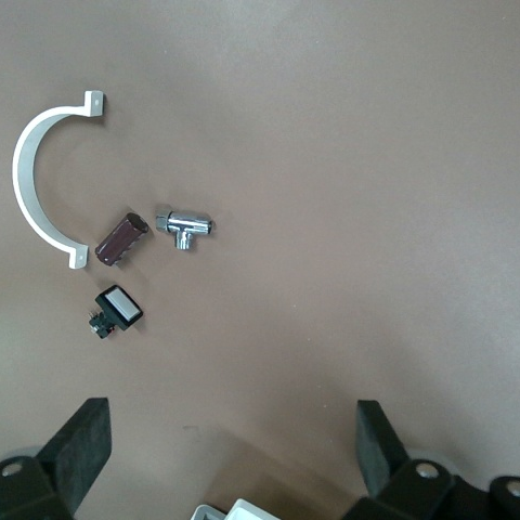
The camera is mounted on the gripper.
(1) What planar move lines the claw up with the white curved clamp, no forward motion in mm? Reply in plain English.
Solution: 237 mm to the left and 183 mm up, then it's aligned.
